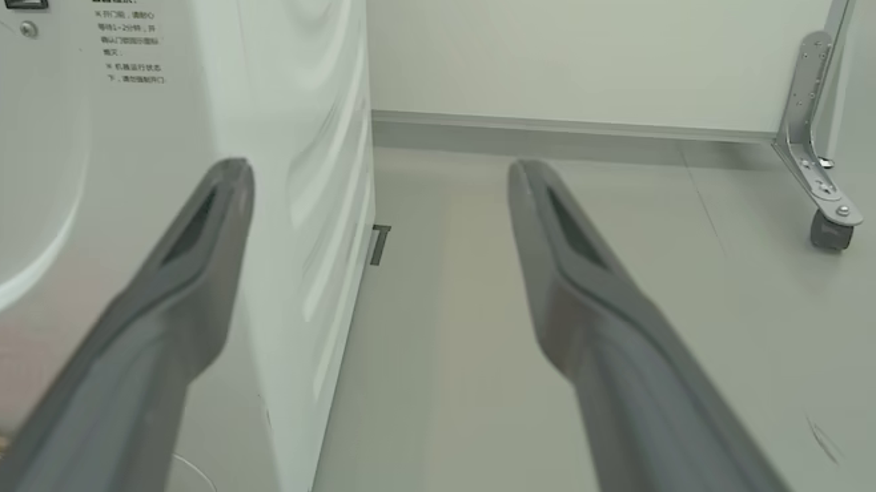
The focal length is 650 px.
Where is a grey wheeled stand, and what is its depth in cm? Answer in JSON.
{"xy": [838, 217], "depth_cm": 78.6}
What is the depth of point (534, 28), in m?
0.91
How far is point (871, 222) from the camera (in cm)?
85.7
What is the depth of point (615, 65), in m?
0.91
